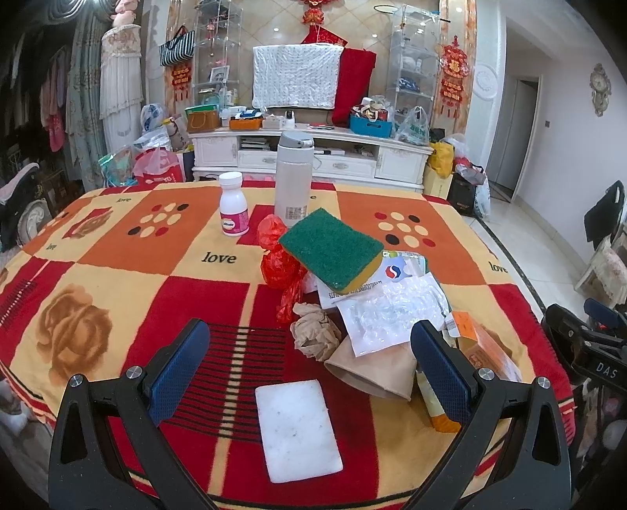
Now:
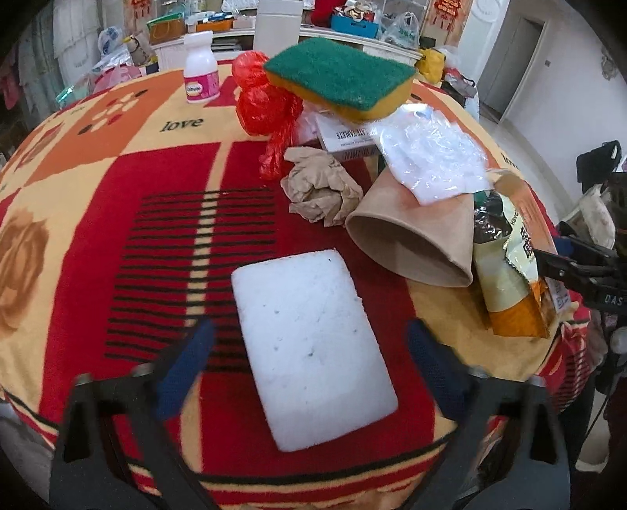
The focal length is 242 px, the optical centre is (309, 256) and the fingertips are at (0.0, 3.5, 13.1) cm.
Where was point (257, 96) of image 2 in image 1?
[274, 263]
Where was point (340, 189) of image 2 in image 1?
[323, 342]
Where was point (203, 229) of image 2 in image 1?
[237, 354]
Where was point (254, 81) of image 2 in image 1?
[273, 247]
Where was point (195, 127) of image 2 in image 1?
[230, 264]
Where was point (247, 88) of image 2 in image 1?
[268, 254]
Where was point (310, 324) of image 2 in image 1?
[296, 421]
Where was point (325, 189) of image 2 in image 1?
[315, 340]
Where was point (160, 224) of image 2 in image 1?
[205, 345]
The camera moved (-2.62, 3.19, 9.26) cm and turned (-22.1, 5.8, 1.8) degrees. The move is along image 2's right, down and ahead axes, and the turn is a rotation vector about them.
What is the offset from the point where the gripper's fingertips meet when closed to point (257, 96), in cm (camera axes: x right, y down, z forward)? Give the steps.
Match in image 1: (274, 263)
Lens distortion: too large to triangulate
Depth by eye ≈ 15.5 cm
Right of the camera ≈ -4.1 cm
Down from the camera ≈ -12.5 cm
Offset = (right, down, depth) - fingertips = (-4.1, -12.5, 15.5) - (0.0, 3.5, 13.1) = (-4.1, -16.0, 2.4) cm
Is that point where the fingertips would close? no
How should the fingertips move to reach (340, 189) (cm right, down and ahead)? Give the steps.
Match in image 1: (323, 342)
Lens distortion: too large to triangulate
Depth by eye ≈ 13.7 cm
Right of the camera = (x - centre x) × depth / focal length = (340 - 309) × 13.7 / 242 = 1.8 cm
Down from the camera = (y - centre y) × depth / focal length = (189 - 256) × 13.7 / 242 = -3.8 cm
Offset = (right, down, depth) - fingertips = (1.8, -3.8, 13.7) - (0.0, 3.5, 13.1) = (1.8, -7.3, 0.6) cm
Is that point where the fingertips would close? no
